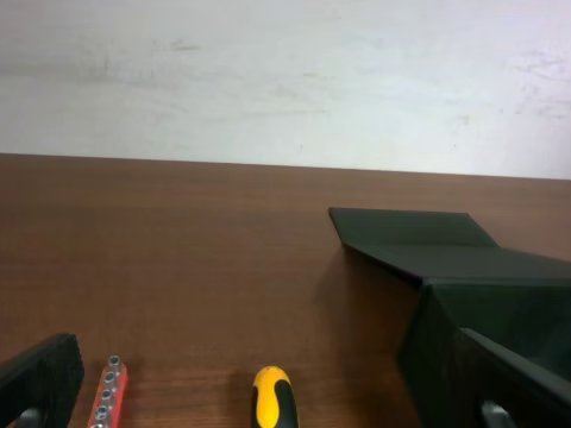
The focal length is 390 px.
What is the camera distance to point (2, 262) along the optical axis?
357mm

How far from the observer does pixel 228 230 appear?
457 mm

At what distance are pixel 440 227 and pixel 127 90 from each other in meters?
0.477

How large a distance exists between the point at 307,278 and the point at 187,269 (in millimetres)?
122

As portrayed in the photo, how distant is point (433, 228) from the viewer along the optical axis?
0.519 metres

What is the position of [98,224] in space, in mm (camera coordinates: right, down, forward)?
(-216, 12, 433)

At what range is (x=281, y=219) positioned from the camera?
19.47 inches

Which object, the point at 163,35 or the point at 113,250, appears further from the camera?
the point at 163,35

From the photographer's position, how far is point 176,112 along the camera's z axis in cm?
57.5

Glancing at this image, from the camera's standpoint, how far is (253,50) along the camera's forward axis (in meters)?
0.548

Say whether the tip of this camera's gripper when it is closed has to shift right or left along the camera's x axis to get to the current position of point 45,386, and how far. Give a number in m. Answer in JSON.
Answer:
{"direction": "left", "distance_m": 0.045}

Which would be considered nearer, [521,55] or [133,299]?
[133,299]

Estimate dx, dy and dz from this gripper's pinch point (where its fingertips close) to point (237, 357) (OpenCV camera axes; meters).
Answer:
(-0.032, 0.078, 0.205)

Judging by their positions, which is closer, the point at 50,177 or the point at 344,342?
the point at 344,342

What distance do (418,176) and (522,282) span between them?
0.404 m

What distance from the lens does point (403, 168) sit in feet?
2.242

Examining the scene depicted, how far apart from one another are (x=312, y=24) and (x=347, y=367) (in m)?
0.453

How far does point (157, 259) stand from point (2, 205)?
0.219 meters

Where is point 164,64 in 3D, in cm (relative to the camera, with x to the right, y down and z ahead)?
(-17.2, -21.2, 53.9)

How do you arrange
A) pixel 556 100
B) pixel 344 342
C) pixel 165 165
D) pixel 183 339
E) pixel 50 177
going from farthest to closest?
1. pixel 556 100
2. pixel 165 165
3. pixel 50 177
4. pixel 344 342
5. pixel 183 339

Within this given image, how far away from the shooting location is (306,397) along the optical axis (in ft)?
0.912

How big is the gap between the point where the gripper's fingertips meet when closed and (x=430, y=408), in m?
0.223

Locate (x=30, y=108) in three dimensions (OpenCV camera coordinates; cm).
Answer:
(-37.0, -15.3, 53.8)

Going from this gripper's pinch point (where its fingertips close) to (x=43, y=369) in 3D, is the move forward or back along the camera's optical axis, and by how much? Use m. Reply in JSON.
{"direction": "back", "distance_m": 0.017}

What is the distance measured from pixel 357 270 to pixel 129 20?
17.19 inches

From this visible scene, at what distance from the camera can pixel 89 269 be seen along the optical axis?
0.365 m

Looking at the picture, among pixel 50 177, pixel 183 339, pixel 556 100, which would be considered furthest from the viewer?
pixel 556 100
